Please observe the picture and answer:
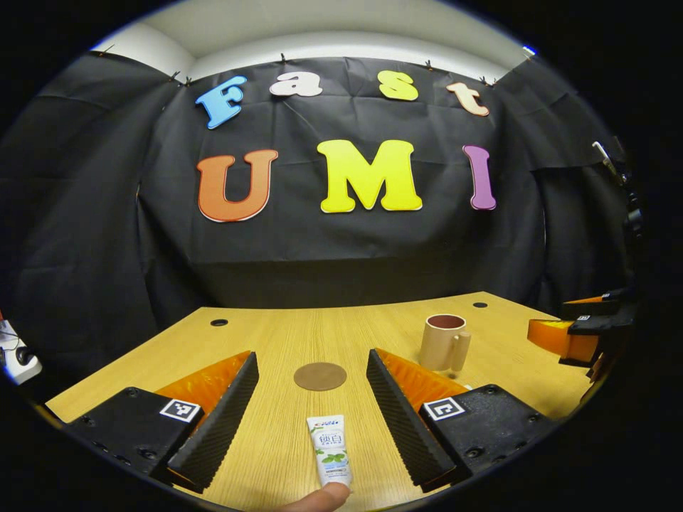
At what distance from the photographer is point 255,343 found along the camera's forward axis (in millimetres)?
441

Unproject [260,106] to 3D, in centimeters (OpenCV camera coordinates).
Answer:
(-28.3, -65.1, 64.5)

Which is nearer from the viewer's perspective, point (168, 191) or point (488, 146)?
point (168, 191)

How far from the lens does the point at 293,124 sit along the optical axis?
66.5 centimetres

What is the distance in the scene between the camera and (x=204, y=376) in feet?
0.296

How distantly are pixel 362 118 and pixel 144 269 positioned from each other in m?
0.963

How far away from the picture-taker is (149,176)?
542 millimetres

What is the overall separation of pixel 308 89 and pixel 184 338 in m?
1.047

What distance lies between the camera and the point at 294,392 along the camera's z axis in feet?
0.932

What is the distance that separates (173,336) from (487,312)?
34.09 inches

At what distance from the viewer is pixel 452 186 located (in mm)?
718

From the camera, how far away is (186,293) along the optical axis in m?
0.618

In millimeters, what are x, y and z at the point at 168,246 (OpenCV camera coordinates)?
(-554, -39, 578)

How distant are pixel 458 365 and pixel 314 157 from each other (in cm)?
73.2

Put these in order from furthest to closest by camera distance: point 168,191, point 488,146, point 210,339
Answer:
point 488,146
point 168,191
point 210,339

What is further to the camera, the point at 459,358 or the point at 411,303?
the point at 411,303

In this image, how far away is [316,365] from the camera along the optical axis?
0.365m

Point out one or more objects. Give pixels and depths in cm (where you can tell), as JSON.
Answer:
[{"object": "worktop", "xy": [282, 342], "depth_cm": 45.5}, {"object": "toothpaste", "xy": [329, 450]}, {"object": "coaster", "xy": [320, 376], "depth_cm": 32.9}]
